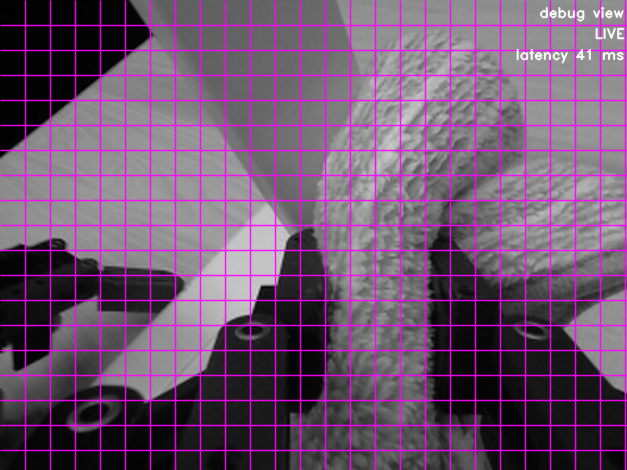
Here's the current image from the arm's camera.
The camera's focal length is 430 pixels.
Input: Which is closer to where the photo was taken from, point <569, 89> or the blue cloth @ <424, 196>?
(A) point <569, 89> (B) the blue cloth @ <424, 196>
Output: B
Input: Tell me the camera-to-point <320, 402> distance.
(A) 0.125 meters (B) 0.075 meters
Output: B
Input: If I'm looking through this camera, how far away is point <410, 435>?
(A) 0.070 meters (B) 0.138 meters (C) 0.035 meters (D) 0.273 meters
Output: A
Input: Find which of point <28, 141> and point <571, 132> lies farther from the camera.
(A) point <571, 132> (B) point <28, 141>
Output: B
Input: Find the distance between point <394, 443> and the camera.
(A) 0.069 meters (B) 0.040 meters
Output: A
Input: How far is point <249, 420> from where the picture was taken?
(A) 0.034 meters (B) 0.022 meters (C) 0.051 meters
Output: C
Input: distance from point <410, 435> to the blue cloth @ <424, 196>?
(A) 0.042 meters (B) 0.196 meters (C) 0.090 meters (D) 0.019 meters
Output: A
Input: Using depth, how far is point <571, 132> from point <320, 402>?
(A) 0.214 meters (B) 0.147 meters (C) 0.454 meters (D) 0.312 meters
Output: A
